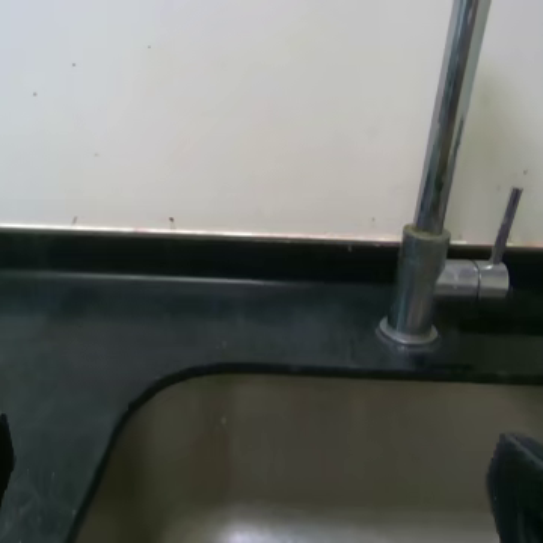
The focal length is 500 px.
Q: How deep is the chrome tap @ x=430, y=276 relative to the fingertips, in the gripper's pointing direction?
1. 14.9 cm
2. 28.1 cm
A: 2. 28.1 cm
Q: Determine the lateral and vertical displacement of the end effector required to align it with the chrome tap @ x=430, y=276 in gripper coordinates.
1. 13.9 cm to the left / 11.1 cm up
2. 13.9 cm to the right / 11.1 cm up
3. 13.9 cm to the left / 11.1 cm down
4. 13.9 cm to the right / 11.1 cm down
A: 4. 13.9 cm to the right / 11.1 cm down
